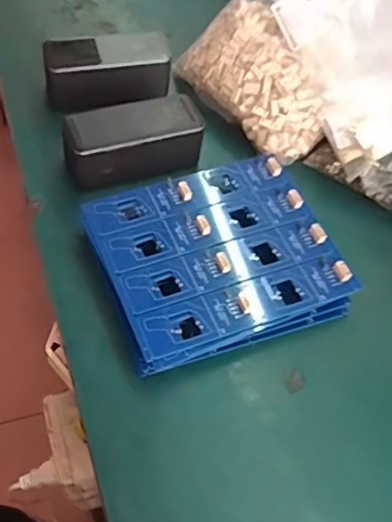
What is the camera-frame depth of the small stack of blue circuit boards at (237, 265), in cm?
48.1
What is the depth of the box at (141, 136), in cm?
54.2
